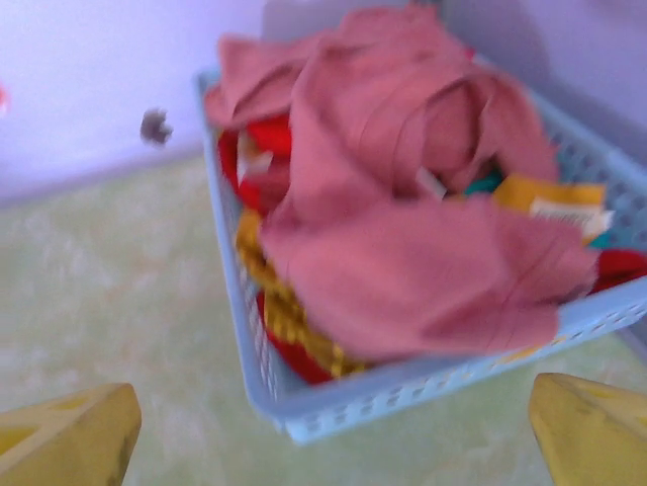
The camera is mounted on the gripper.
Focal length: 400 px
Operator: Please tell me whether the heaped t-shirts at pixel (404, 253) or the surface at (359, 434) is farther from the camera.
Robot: The surface at (359, 434).
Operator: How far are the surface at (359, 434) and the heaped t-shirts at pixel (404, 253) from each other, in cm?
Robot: 12.3 centimeters.
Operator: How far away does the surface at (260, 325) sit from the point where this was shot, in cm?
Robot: 21.7 centimeters.
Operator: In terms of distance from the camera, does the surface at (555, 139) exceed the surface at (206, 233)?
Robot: No.
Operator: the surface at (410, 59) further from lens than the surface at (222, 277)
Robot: No.
